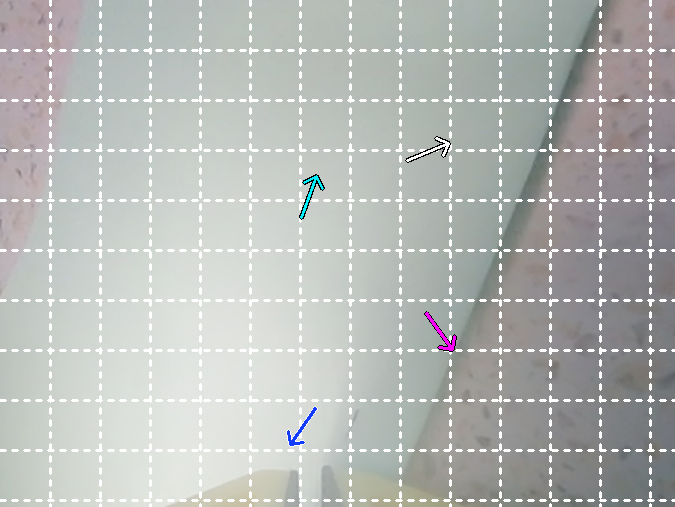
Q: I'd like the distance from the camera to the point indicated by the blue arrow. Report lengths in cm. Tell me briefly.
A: I'd estimate 10.4 centimeters.
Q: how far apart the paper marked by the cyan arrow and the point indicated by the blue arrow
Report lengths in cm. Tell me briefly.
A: 4.1 centimeters
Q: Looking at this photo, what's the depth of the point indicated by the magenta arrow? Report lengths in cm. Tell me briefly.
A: Depth: 8.9 centimeters.
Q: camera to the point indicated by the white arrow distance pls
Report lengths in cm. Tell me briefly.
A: Looks like 8.8 centimeters.
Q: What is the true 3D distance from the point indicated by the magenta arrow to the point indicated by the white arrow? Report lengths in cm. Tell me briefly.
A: I get 2.7 centimeters.
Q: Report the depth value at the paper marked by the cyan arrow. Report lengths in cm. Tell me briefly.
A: The camera is 9.9 centimeters from the paper marked by the cyan arrow.
